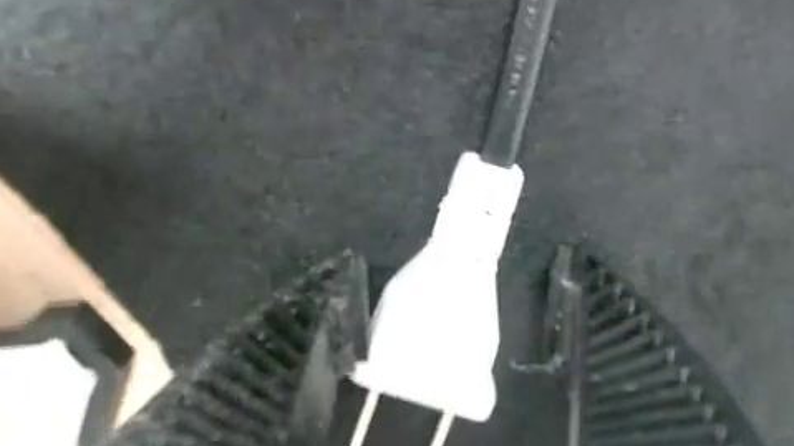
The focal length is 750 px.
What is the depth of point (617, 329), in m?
0.104
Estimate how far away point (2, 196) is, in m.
0.126
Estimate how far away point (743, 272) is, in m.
0.122
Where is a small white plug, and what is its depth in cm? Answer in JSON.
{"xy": [435, 322], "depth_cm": 12.0}
